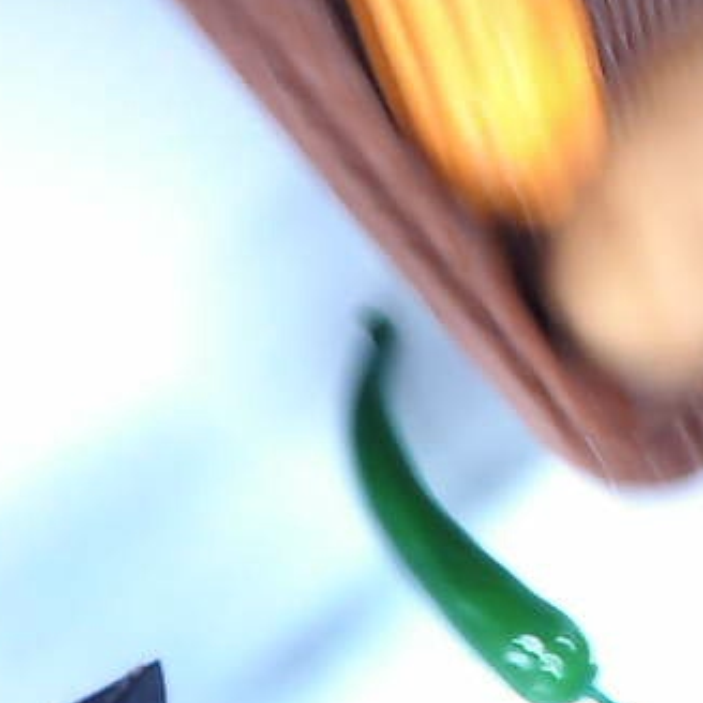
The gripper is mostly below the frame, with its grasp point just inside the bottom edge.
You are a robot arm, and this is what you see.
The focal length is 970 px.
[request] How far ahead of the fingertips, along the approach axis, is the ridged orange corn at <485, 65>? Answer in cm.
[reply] approx. 15.0 centimetres
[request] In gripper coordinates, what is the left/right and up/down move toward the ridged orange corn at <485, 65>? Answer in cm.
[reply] left: 0.3 centimetres; up: 8.7 centimetres
